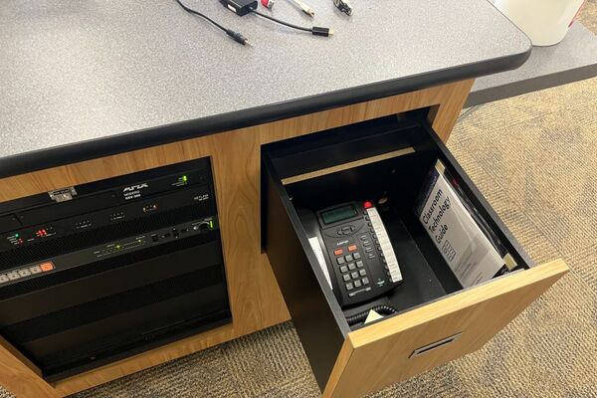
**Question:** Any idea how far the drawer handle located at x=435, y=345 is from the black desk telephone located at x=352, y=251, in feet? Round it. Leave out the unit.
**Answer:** 1

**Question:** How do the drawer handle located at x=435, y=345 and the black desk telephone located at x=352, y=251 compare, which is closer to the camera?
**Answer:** drawer handle

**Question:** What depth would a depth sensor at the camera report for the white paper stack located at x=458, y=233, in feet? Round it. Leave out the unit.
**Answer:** 4

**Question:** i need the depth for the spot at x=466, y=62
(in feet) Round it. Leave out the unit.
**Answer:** 4

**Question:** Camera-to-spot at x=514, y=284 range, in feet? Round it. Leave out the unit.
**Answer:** 4

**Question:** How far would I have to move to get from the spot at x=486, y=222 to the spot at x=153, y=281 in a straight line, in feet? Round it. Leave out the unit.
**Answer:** 2

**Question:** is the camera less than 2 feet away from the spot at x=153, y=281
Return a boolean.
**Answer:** False

